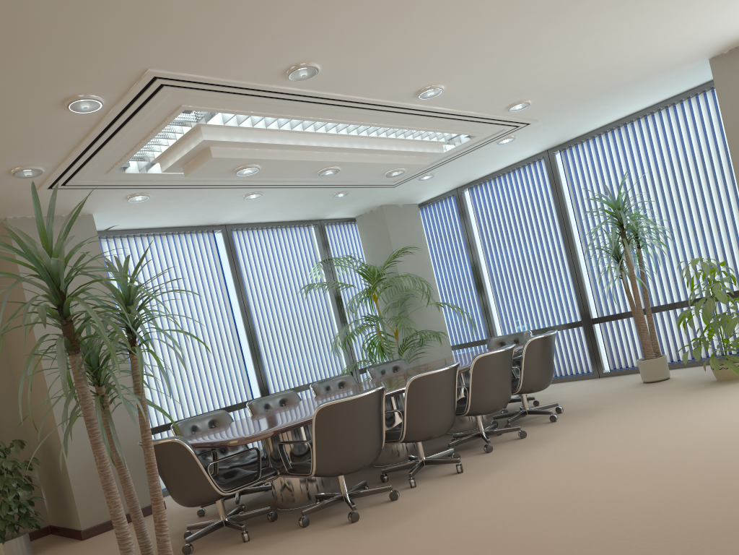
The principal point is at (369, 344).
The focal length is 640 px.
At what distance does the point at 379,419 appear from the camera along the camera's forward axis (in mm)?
4597

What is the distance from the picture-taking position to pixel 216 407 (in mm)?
7820

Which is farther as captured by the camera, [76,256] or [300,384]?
[300,384]

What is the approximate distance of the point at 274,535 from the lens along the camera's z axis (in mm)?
4528

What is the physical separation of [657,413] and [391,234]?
4.92 metres

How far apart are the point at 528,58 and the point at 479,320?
16.6 feet

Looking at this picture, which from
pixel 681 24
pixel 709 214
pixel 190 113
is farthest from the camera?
pixel 709 214

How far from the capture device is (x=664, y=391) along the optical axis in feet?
21.0

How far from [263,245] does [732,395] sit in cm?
586

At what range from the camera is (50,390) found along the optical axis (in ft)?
19.2

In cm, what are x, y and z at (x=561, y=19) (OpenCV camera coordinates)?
(133, -225, 440)

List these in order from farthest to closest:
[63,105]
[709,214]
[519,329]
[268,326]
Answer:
[519,329], [268,326], [709,214], [63,105]

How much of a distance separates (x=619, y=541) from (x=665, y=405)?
314 cm

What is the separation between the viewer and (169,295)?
762cm

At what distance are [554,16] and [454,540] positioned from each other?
3.50 metres

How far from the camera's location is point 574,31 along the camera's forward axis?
465 centimetres

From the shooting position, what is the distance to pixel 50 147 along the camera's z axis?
4.51 meters

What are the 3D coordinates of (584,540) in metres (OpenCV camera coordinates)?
(1.06, 0.96, 3.14)

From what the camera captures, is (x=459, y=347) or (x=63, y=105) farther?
(x=459, y=347)

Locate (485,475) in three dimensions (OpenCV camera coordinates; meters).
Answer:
(0.87, 0.98, 4.79)

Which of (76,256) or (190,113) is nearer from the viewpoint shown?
(190,113)

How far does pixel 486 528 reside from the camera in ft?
11.9

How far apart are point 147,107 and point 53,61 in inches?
32.7
